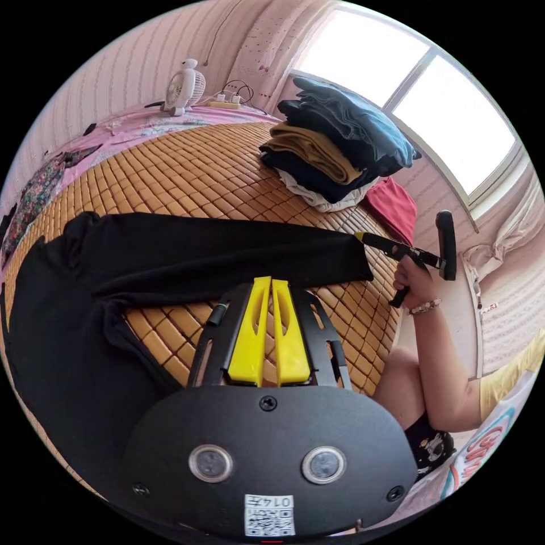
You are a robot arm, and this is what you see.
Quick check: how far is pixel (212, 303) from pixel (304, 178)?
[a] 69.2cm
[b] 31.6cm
b
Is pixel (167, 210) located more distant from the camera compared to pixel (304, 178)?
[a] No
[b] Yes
a
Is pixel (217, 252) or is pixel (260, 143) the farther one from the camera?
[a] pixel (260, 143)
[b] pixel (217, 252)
a
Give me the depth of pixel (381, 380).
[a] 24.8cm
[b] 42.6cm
a
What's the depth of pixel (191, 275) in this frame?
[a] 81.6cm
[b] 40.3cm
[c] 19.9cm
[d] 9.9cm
c
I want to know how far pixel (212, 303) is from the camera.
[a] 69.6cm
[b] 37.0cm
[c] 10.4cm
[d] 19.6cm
d
